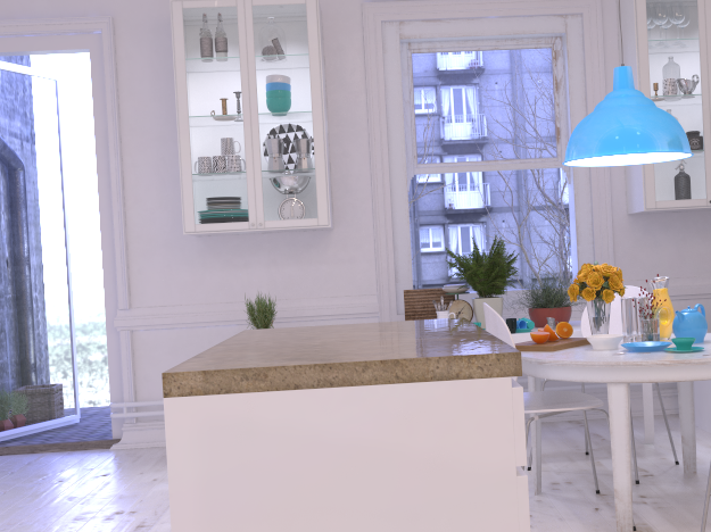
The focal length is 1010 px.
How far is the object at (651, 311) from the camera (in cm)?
406.1
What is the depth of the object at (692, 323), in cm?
409.9
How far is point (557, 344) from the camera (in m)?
4.205
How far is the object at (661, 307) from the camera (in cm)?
426.0
